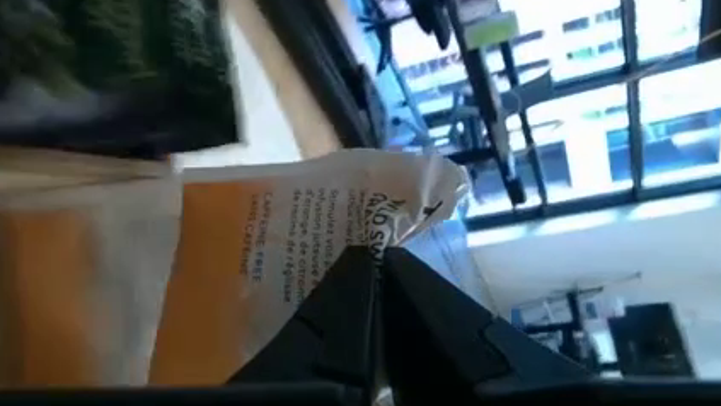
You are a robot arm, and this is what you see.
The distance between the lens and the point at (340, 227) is 12.1 cm.
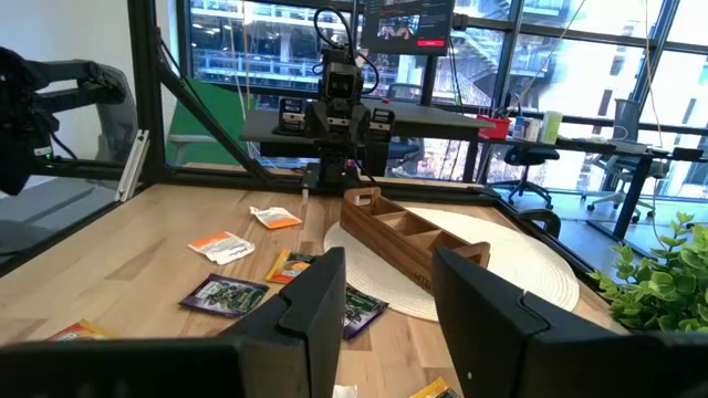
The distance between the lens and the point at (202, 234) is 53.4 cm.
